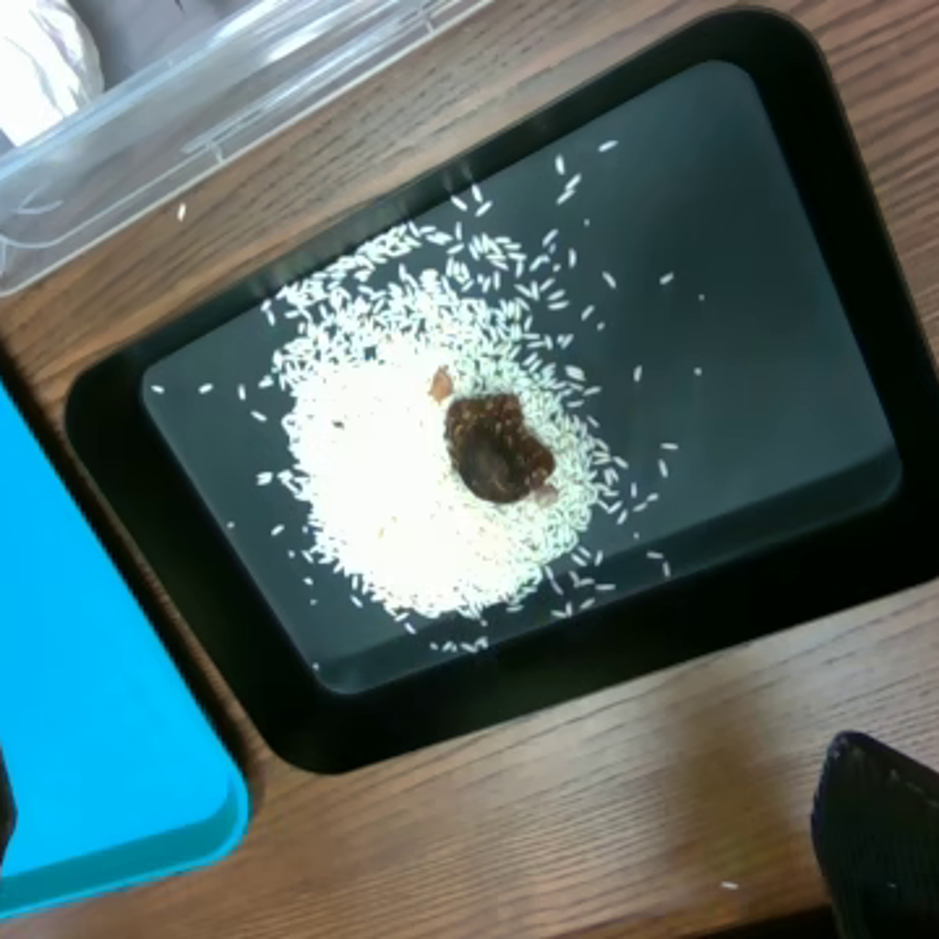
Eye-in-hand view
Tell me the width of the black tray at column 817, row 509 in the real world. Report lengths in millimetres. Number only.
198
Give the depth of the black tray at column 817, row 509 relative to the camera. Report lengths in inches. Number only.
12.1
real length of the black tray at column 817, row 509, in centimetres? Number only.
28.6
